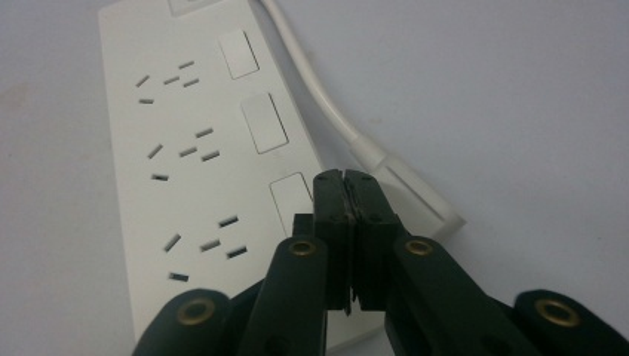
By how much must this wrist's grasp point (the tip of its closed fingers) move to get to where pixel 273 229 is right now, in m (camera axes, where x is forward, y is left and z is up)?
(0.009, 0.024, -0.013)

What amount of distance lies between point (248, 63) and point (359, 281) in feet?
0.397

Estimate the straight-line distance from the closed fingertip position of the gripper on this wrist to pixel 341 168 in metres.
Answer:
0.044

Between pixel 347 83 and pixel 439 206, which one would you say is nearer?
pixel 439 206

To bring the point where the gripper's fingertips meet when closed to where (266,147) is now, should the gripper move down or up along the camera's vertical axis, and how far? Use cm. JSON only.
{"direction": "up", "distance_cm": 1.9}

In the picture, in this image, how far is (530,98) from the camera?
0.157 meters

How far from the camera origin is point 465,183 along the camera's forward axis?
14.4cm

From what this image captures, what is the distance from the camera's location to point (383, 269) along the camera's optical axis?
74mm

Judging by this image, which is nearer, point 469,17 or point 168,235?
point 168,235

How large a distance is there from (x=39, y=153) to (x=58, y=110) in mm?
29

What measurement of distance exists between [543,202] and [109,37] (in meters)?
0.235

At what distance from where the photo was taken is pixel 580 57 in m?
0.163

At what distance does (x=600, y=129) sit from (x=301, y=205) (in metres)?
0.141

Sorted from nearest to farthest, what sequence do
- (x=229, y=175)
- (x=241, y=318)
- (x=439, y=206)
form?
1. (x=241, y=318)
2. (x=439, y=206)
3. (x=229, y=175)

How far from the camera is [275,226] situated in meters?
0.122

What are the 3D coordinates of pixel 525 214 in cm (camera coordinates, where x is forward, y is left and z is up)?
(13.5, -8.9, -1.6)

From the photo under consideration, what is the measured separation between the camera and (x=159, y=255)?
124 mm

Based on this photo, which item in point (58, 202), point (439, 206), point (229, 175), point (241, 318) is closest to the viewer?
point (241, 318)

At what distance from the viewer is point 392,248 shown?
0.232 feet

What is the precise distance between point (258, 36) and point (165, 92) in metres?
0.054

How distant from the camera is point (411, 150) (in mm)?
154

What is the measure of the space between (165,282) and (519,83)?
186mm

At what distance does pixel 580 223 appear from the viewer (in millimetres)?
131

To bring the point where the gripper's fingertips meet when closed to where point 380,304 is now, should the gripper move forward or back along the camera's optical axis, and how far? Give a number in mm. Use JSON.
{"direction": "back", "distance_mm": 37}

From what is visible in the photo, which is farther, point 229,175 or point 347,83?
point 347,83

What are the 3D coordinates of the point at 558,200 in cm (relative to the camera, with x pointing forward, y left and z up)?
(13.6, -10.4, -1.0)

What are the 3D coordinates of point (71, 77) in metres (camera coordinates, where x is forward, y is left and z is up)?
(0.203, 0.154, 0.063)
